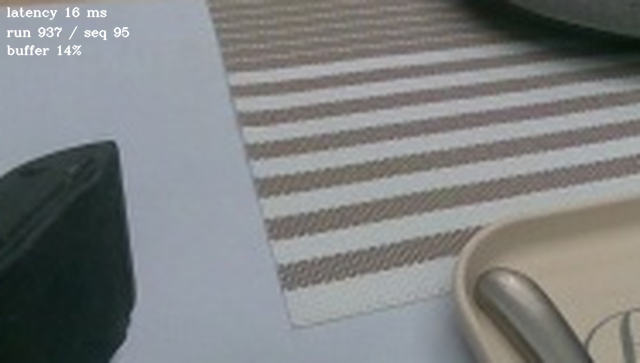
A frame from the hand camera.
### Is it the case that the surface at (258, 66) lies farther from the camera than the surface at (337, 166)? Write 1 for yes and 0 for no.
1

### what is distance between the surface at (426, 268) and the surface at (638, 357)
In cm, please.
About 6.6 centimeters

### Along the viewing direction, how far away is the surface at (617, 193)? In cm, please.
About 26.0 centimeters

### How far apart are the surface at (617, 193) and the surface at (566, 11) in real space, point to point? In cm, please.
About 12.8 centimeters

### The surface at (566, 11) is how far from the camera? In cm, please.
About 35.1 centimeters

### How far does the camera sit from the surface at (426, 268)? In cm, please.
About 23.1 centimeters

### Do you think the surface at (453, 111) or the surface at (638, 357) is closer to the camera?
The surface at (638, 357)

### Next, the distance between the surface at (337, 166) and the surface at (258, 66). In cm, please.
About 8.4 centimeters

